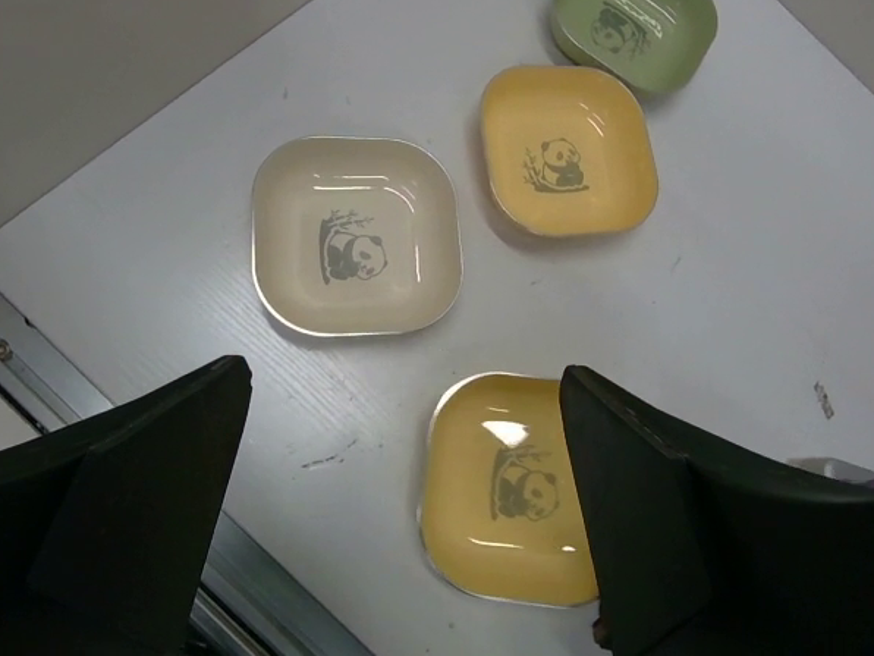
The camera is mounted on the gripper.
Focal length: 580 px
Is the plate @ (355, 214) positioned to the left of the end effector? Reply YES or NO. YES
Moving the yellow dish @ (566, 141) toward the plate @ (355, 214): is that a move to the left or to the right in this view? left
